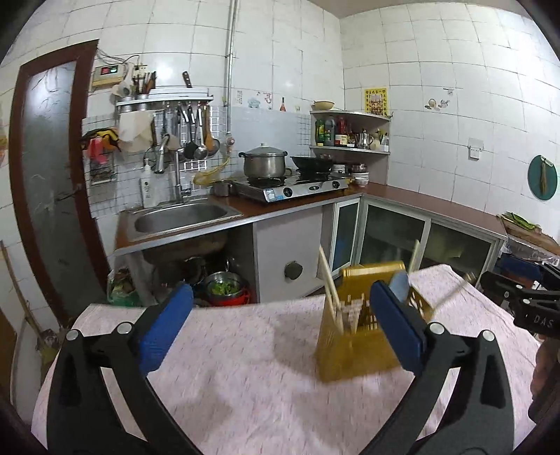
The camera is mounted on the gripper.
The span of the pot seen at (x=265, y=161) from edge to edge is 9.0 inches.
Comparing the yellow utensil basket with the pot seen at (x=265, y=161), the object at greater depth is the pot.
